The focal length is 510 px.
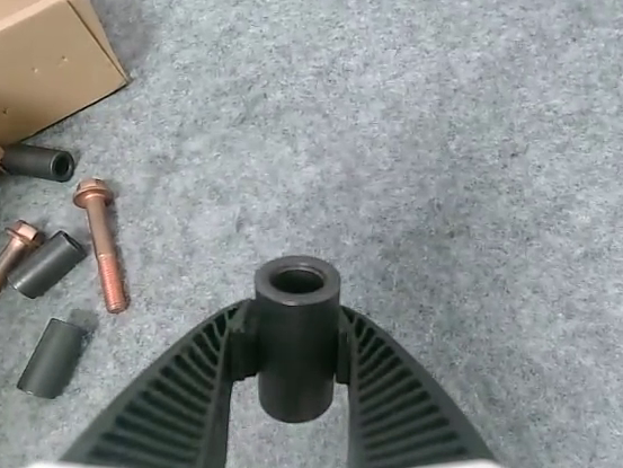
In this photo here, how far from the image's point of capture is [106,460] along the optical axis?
7.8 centimetres

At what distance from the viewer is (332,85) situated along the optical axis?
0.299 m

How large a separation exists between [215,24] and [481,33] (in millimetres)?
168

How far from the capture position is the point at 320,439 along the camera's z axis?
0.220m

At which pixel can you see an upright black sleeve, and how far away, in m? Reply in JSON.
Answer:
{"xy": [296, 301], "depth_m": 0.112}

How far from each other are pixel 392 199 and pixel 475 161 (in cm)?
4.8

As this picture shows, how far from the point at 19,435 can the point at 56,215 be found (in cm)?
11.6

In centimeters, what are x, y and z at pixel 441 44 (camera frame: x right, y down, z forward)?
(7.7, -11.2, 30.0)

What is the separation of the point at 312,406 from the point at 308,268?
34 mm

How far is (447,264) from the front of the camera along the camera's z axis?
24.3 cm

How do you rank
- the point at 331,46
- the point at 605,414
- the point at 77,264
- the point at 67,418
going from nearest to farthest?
the point at 605,414 → the point at 67,418 → the point at 77,264 → the point at 331,46

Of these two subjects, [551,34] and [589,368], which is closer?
[589,368]

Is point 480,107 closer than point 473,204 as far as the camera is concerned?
No

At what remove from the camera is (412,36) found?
306 mm

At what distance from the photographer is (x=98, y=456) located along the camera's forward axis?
78 mm

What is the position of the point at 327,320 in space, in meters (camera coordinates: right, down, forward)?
(0.004, 0.020, 0.116)

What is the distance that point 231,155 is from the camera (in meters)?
0.289

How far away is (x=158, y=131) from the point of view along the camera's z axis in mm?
305
